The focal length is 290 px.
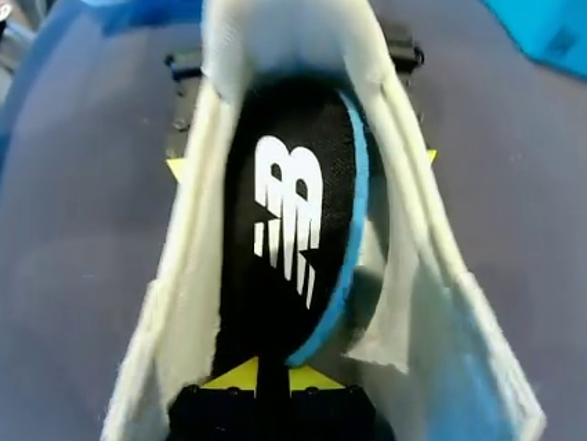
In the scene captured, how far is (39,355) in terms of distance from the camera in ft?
0.479

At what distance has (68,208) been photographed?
175 millimetres

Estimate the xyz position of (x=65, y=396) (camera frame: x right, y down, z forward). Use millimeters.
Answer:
(-172, 128, 138)

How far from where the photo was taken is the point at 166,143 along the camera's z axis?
18.0 cm

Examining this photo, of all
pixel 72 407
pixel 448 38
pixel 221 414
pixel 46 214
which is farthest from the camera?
pixel 448 38

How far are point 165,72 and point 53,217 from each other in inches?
5.82

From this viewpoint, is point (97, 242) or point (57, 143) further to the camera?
point (57, 143)

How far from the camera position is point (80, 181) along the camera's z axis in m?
0.179

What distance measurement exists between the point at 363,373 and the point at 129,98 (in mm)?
255

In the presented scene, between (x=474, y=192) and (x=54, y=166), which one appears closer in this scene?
(x=474, y=192)

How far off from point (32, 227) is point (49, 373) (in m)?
0.124

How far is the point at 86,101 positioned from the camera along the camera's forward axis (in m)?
0.201

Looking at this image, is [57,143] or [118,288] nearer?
[118,288]

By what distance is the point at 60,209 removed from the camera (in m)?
0.175

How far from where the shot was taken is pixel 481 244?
0.153 meters

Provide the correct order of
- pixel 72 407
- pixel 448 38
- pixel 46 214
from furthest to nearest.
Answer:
pixel 448 38 > pixel 46 214 > pixel 72 407

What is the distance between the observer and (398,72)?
13.1 centimetres

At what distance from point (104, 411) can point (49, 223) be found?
15.2 cm

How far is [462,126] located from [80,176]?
0.930ft

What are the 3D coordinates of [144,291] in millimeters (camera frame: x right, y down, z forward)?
(-90, 41, 156)

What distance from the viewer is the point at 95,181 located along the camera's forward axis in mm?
178

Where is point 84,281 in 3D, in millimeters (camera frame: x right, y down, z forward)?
(-143, 38, 160)

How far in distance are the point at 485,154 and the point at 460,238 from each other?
68 mm
